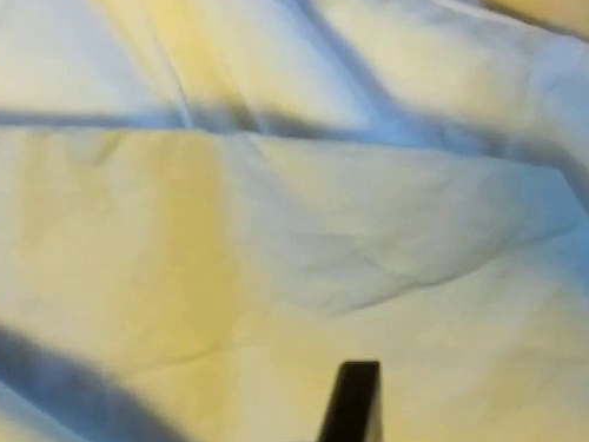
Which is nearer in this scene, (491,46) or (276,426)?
(276,426)

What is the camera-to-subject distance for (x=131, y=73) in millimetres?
286

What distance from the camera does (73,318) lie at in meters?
0.275

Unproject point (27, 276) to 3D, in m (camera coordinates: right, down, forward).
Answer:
(-0.078, 0.017, 0.277)

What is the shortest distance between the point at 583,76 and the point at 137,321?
0.542 ft

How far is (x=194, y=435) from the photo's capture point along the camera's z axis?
0.266 meters

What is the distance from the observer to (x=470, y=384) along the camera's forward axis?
9.52 inches

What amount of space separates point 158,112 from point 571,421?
158 millimetres

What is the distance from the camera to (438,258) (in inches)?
9.94

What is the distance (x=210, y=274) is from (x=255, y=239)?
1.7 centimetres

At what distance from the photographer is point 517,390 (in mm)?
238

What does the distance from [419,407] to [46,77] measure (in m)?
0.152

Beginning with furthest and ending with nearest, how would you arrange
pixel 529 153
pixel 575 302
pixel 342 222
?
1. pixel 529 153
2. pixel 342 222
3. pixel 575 302

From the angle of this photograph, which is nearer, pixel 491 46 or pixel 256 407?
pixel 256 407

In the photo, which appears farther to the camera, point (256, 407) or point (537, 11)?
point (537, 11)

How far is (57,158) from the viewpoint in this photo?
0.277 m

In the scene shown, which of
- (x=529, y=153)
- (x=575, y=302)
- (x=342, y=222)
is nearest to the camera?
(x=575, y=302)

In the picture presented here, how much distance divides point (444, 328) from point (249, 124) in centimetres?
8.9

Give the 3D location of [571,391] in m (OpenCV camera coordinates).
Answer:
(0.079, 0.049, 0.236)

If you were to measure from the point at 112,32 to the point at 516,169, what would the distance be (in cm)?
13.5

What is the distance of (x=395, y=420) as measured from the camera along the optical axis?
247 millimetres

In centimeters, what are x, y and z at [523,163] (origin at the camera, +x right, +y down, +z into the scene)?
(7.6, -2.0, 28.2)

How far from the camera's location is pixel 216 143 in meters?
0.268
